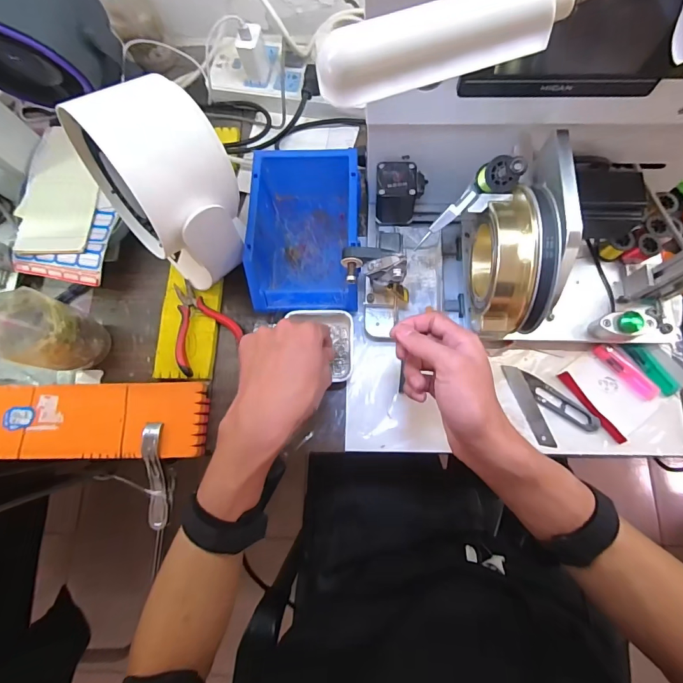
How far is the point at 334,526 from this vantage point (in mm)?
545

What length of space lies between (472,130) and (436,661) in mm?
485

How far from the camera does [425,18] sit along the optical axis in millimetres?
119

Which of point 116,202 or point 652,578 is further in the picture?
point 116,202

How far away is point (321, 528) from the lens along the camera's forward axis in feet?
1.859

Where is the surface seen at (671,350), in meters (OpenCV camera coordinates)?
(0.382, 0.010, 0.442)

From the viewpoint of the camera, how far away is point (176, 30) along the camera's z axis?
579 mm

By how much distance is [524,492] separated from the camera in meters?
0.292

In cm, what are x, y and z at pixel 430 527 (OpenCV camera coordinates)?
(11.1, 22.9, 49.6)

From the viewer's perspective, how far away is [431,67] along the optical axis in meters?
0.125

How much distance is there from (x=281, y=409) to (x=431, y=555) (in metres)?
0.301

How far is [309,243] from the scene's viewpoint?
49.9 centimetres

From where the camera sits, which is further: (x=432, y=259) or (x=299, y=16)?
(x=299, y=16)

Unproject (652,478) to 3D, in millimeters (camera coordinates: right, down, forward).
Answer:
(789, 346, 985)

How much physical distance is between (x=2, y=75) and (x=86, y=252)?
0.222m

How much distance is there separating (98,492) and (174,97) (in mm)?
1247

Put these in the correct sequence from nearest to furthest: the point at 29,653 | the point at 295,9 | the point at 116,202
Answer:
the point at 116,202 → the point at 295,9 → the point at 29,653

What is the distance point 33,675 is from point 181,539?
27.50 inches

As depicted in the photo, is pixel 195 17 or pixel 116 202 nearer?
pixel 116 202

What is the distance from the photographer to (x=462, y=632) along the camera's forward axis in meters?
0.380

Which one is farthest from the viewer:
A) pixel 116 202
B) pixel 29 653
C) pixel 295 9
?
pixel 29 653

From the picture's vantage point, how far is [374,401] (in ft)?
1.509

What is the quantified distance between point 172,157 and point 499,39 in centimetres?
29.7
